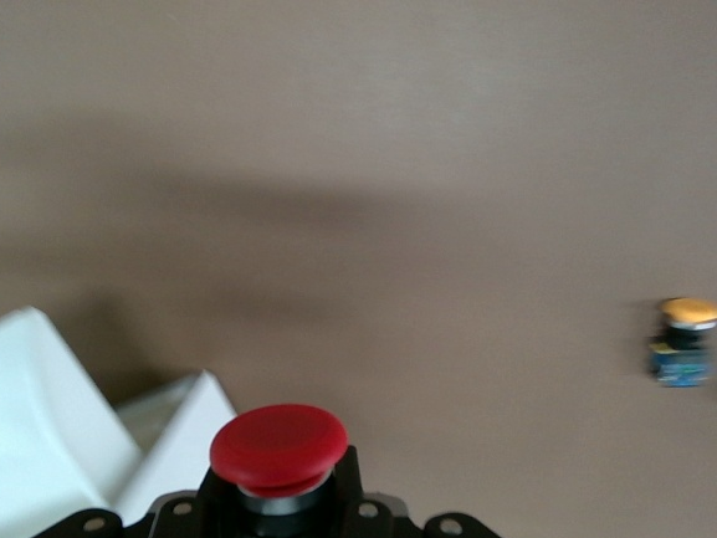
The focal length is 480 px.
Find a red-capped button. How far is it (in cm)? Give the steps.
Location: (276, 450)
Edges: (210, 456), (347, 445)
Size in pixels = √((347 - 210)² + (456 - 445)²) = 137 px
True size ≈ 3.7 cm
Distance from the camera = focal length · true size / size in pixels = 480 · 3.7 / 137 = 13.0 cm
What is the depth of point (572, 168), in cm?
42.2
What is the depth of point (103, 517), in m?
0.115
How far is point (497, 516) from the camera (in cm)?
55.4
